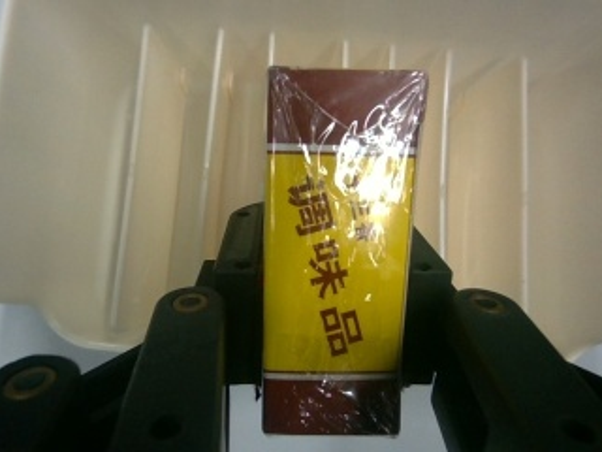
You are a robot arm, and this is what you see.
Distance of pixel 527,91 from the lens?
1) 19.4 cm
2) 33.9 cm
1
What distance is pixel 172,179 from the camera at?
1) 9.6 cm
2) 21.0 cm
2
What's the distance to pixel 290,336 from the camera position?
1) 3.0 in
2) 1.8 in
1
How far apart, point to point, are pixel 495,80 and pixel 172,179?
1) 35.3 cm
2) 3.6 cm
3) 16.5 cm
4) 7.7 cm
3
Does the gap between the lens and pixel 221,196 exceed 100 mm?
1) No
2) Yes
2
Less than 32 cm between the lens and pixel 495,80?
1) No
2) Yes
2
